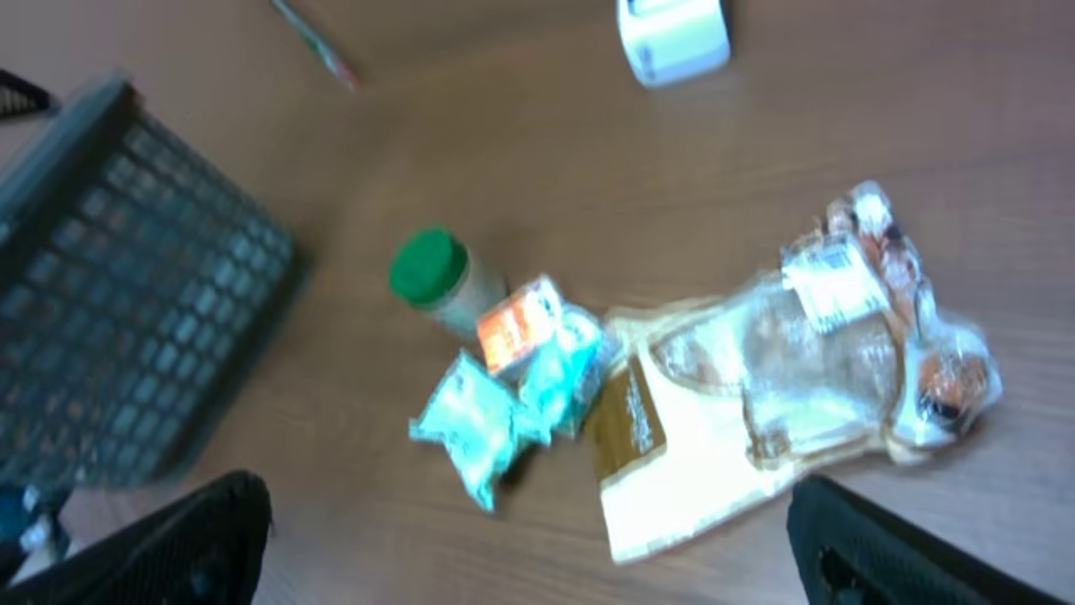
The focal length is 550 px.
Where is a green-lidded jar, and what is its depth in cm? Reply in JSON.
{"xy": [442, 278], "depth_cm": 42.1}
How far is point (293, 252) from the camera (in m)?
0.68
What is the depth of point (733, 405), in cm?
31.1
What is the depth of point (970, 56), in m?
0.36
